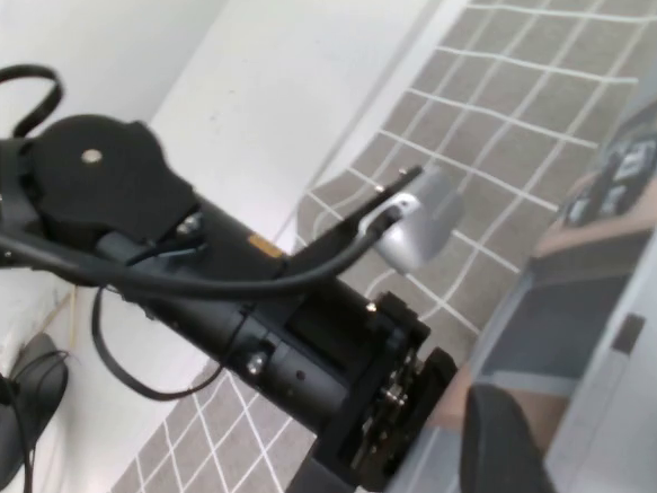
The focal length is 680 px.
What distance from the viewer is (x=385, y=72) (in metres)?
0.585

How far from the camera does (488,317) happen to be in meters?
0.366

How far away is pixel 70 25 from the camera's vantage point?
0.990 m

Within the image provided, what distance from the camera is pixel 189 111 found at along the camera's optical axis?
968 mm

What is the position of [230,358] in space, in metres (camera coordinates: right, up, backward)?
(-0.040, -0.045, -0.277)

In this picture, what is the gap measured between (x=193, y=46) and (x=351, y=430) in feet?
3.090

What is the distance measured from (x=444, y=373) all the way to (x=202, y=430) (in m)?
0.306

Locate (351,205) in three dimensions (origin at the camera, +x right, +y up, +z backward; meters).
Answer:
(0.017, 0.031, -0.522)

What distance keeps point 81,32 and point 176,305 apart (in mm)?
846

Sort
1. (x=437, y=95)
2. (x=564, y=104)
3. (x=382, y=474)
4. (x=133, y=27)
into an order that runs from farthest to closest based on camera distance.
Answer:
(x=133, y=27) > (x=437, y=95) > (x=564, y=104) > (x=382, y=474)

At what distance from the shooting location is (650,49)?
0.367m

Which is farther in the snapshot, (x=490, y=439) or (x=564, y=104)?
(x=564, y=104)

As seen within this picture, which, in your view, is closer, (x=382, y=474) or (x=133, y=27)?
(x=382, y=474)

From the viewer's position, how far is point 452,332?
0.381 metres

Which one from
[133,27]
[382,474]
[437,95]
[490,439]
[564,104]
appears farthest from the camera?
[133,27]

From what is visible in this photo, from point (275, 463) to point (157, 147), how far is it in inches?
9.25

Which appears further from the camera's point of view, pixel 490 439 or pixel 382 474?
pixel 382 474

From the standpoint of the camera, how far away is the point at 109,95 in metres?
1.050

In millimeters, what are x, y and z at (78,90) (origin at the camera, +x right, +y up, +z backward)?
(-372, 231, -1027)

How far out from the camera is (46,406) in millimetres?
821

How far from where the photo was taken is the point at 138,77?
1.058 meters

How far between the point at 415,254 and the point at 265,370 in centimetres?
7.6

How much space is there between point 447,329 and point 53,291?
0.838 m
